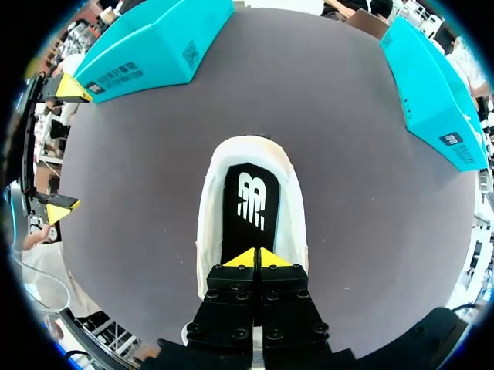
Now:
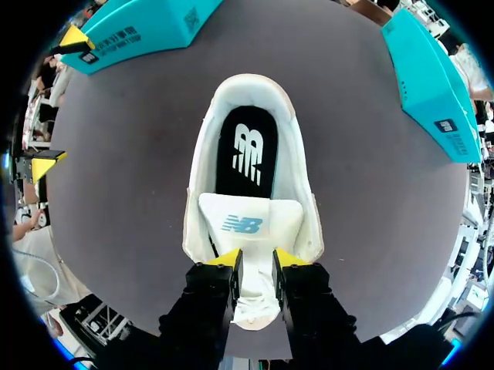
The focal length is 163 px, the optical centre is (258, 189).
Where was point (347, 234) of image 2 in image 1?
[353, 264]
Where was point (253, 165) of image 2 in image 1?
[257, 211]
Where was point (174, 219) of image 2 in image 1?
[184, 253]
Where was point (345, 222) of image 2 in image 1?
[351, 253]
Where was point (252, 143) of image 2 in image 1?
[255, 191]
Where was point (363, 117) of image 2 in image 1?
[367, 145]
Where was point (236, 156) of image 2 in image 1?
[240, 203]
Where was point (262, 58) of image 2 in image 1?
[263, 91]
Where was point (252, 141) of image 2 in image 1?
[255, 189]
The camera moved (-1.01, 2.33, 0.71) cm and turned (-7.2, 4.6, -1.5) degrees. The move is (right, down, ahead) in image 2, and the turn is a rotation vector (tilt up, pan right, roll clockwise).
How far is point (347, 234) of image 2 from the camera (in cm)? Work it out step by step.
Same point in image 1: (353, 264)
Lens distortion: too large to triangulate
Depth by eye ≈ 21.3 cm
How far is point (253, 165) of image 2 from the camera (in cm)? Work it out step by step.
Same point in image 1: (257, 211)
Lens distortion: small
Corrected for the turn = (257, 211) rotated by (7.2, -4.6, 1.5) degrees = (244, 190)
Parallax in y = 190 - 165 = 25 px
Pixels from centre = 190 - 189 = 1 px
Depth = (focal length × move down - pixels from centre × move ahead) / parallax = (163 × 2.33 - 1 × 0.71) / 25 = (379.79 - 0.71) / 25 = 379.08 / 25 = 15.2 cm
